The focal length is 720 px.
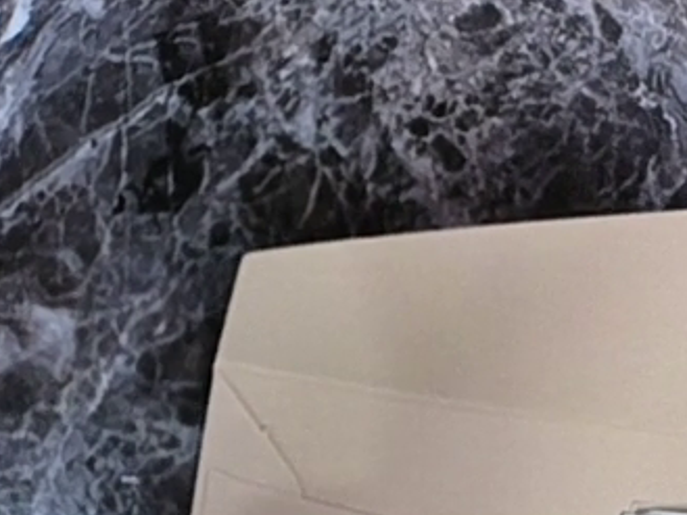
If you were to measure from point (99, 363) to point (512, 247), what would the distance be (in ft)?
0.198

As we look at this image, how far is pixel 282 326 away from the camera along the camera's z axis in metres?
0.097

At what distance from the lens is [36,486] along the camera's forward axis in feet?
0.300

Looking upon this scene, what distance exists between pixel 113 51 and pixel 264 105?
0.94 inches

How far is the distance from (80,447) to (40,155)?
1.65 inches

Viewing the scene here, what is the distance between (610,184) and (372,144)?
0.123 feet

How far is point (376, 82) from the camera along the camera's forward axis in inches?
4.04

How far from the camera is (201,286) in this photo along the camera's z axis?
9.7 centimetres

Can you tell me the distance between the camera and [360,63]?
0.103 metres

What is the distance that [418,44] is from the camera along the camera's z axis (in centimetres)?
10.4

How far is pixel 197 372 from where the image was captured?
96 mm

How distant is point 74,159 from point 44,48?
0.018m

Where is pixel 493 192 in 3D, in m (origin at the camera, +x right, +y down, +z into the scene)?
(0.022, -0.009, 0.103)

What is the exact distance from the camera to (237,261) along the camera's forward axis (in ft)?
0.321

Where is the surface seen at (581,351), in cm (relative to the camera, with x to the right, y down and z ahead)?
(3.5, 1.3, 10.0)

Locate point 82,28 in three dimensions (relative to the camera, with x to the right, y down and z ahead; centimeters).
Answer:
(-3.8, -3.5, 9.8)

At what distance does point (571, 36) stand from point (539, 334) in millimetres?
48

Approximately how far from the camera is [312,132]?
3.96 inches
